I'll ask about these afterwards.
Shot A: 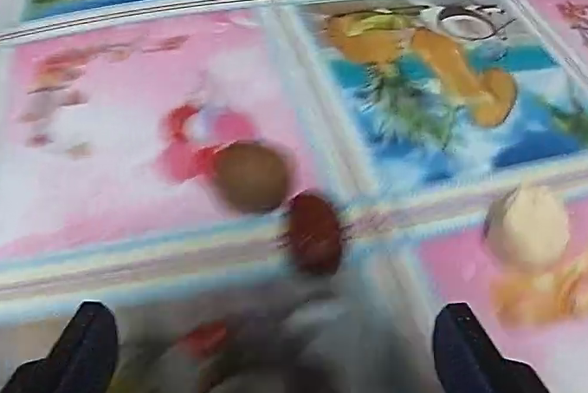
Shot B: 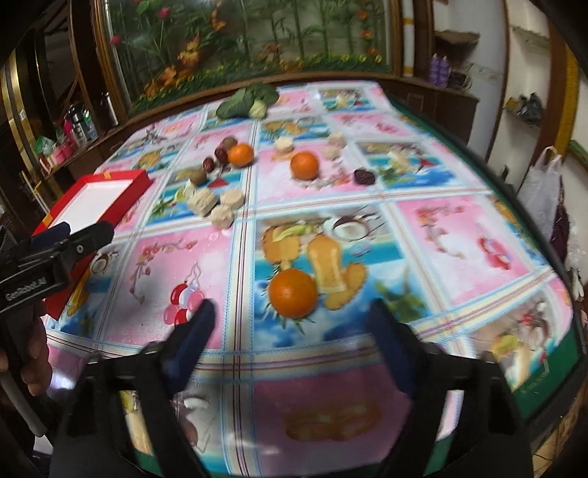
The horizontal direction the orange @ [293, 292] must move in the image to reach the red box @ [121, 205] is left.
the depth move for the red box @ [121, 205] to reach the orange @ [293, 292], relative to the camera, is closer
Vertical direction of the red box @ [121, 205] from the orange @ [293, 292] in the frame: up
